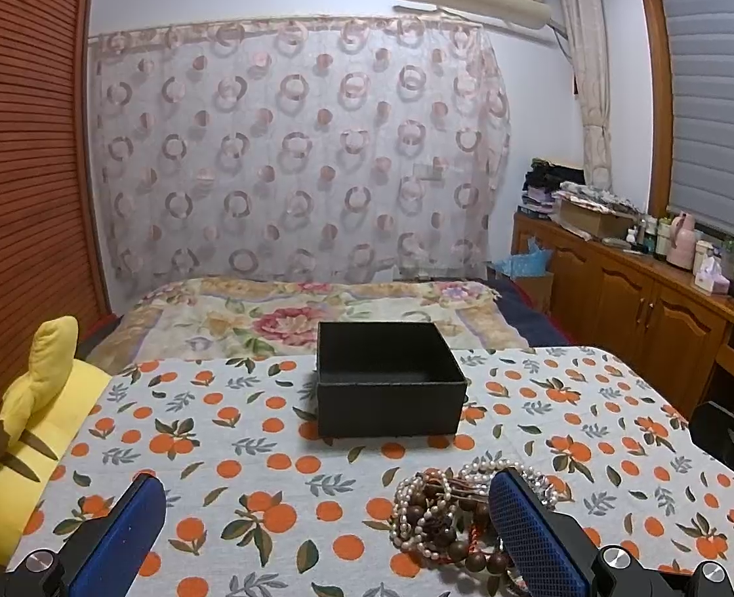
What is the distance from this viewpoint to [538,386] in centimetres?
44.1

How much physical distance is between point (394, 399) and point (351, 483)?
0.080 meters

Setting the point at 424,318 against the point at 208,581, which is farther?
the point at 424,318

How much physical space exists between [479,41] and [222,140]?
61.45 inches

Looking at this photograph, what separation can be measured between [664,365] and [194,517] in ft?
5.374

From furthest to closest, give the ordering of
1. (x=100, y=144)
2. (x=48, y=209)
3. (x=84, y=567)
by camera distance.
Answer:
(x=100, y=144) → (x=48, y=209) → (x=84, y=567)

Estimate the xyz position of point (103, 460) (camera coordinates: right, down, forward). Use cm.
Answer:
(-23.1, 13.6, 27.9)

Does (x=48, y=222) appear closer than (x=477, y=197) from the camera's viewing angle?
Yes

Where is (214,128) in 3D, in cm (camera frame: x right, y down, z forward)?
(-77.3, -93.0, 191.1)

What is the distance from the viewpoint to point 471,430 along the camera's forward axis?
360 millimetres

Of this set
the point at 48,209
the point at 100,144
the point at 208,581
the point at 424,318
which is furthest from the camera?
the point at 100,144

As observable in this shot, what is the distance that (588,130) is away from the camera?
1.936 m

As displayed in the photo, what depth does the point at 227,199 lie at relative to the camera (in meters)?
2.050

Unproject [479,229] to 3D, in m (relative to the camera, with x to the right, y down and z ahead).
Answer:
(0.671, -0.419, 2.328)

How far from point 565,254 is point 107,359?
201.7 cm

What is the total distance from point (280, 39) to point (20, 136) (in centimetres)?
156.5

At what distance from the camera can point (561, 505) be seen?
268 mm

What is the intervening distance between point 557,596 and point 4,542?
1.831ft

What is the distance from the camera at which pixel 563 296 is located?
1916 mm

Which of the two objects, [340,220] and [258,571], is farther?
[340,220]

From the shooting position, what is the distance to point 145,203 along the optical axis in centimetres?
195.3

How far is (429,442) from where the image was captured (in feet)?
1.122

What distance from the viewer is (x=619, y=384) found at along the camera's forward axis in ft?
1.480
